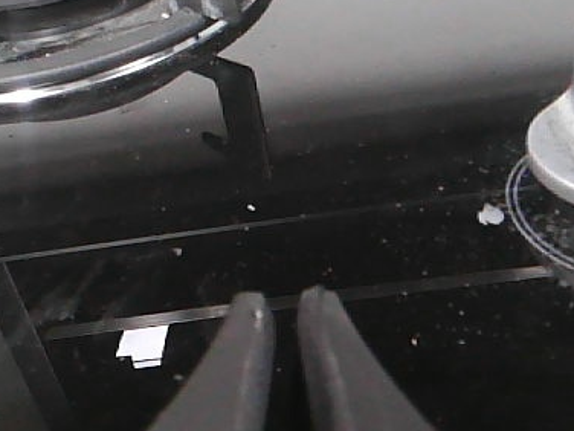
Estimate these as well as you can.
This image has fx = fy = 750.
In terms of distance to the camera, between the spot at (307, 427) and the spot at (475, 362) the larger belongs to the spot at (475, 362).
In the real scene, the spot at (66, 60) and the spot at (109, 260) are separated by 96 mm, point to point.
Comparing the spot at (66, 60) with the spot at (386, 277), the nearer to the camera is the spot at (386, 277).
